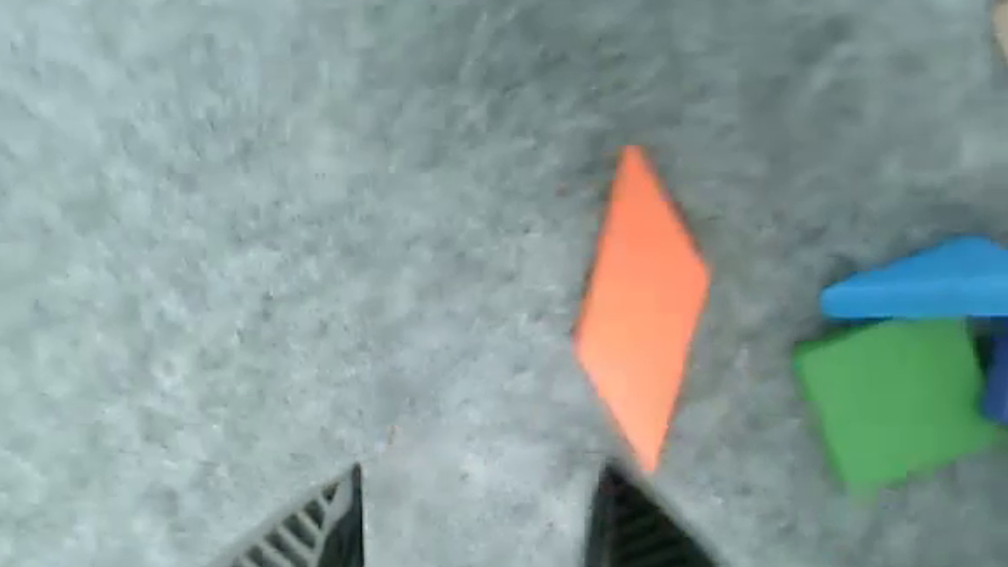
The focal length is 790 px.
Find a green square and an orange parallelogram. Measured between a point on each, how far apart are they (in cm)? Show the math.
Green square: at (891, 387), depth ≈ 17.4 cm
Orange parallelogram: at (646, 294), depth ≈ 18.4 cm
Gap in the image plane ≈ 5.5 cm
Depth gap = 18.4 - 17.4 = 1.0 cm
Total distance = √(gap in the image plane² + depth gap²) = √(5.5² + 1.0²) = 5.6 cm
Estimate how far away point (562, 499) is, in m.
0.199
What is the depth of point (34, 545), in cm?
22.2
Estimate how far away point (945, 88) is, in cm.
16.7
